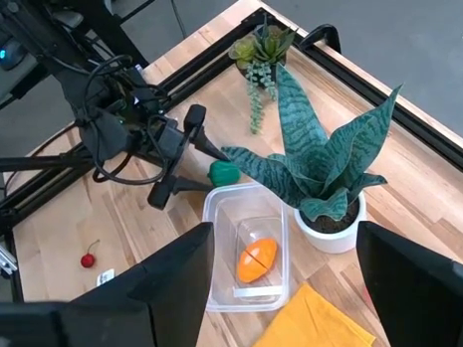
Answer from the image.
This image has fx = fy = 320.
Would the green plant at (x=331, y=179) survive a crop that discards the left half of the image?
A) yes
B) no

A) yes

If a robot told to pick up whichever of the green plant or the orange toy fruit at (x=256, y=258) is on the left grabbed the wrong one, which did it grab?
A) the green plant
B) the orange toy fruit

A) the green plant

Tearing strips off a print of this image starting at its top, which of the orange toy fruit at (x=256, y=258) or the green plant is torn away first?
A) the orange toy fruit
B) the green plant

B) the green plant

